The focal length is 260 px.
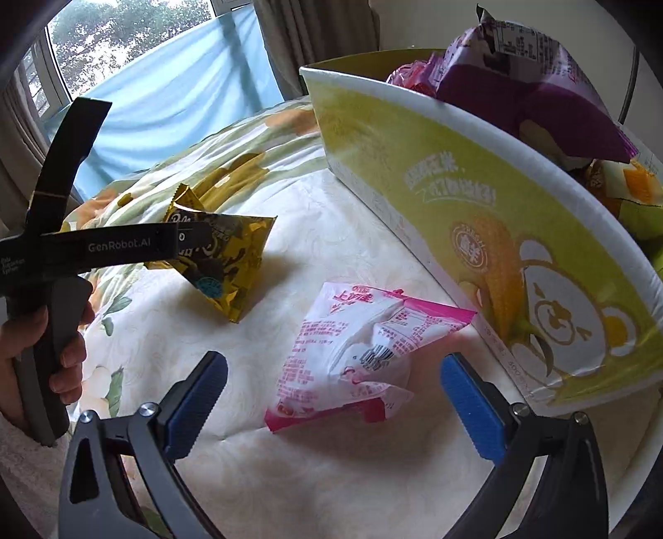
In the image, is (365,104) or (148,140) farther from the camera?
(148,140)

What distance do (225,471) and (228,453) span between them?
1.4cm

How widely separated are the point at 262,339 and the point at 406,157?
14.8 cm

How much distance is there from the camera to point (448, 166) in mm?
89

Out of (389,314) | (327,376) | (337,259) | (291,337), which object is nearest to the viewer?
(327,376)

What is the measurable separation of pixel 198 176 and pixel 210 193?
0.127m

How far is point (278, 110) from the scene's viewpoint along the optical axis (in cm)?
86.1

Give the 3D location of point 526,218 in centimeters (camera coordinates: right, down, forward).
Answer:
(6.5, -2.2, 6.5)

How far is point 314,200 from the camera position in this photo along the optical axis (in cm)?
24.2

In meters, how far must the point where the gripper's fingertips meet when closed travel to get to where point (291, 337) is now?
0.049

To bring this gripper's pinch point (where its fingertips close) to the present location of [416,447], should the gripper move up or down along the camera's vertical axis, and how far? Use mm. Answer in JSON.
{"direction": "down", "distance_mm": 56}

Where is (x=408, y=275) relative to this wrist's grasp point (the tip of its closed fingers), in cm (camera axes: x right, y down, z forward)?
(5.3, -4.1, 4.5)

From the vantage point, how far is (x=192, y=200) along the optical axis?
19.3 cm

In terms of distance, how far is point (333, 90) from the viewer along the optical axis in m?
0.134

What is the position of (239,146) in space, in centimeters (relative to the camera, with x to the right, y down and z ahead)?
(-29.2, -42.8, 68.2)

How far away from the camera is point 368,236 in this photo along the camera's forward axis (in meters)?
0.202

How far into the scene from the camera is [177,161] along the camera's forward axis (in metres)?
0.739

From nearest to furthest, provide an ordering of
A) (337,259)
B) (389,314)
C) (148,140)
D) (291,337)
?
1. (389,314)
2. (291,337)
3. (337,259)
4. (148,140)

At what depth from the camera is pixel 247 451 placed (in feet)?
0.416

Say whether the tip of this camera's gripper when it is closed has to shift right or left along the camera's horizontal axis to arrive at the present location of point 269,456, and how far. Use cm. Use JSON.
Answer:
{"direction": "left", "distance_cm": 3.9}

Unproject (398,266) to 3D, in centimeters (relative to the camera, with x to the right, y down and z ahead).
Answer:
(4.9, -1.2, 18.1)

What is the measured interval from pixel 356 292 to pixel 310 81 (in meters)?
0.167

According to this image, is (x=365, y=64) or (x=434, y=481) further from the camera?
(x=365, y=64)

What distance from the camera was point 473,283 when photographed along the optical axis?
0.397ft

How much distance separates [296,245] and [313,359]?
0.124 m

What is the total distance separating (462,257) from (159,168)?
3.422 ft
